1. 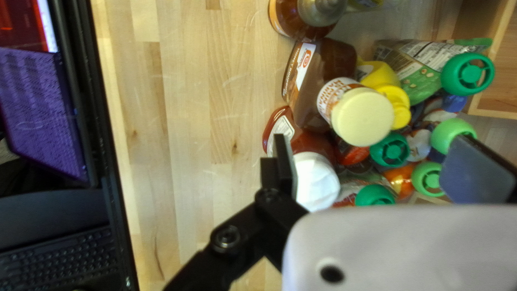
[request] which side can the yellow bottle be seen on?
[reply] right
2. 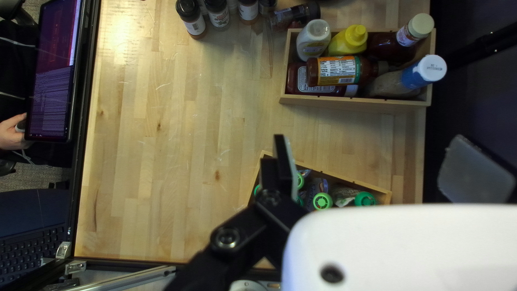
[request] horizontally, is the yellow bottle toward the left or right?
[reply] right
